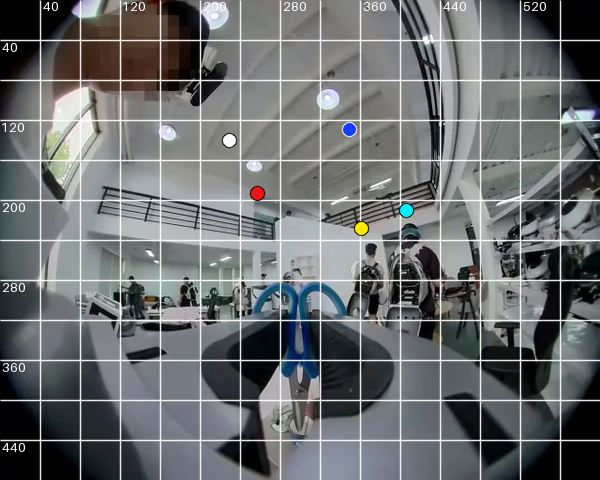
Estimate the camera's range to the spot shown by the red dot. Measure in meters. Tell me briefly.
Close to 5.56 metres.

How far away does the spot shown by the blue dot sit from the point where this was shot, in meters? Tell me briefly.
Roughly 4.16 metres.

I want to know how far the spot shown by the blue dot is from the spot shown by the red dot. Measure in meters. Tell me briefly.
4.31 metres

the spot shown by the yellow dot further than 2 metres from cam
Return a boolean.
True

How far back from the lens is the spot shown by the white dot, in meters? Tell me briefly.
Close to 4.05 metres.

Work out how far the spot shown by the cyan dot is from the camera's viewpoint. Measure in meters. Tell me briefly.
The depth is 3.82 metres.

